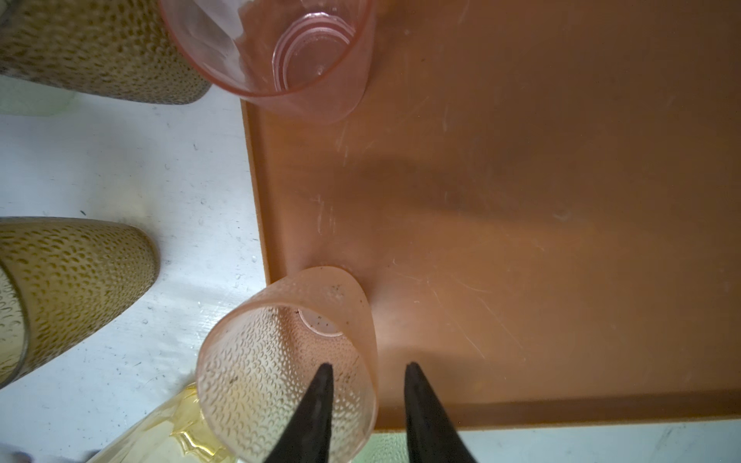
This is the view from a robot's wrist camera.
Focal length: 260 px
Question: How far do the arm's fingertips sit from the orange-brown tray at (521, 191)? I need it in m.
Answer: 0.136 m.

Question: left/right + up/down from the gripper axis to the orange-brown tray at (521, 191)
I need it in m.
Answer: 0.096 m to the right; 0.033 m up.

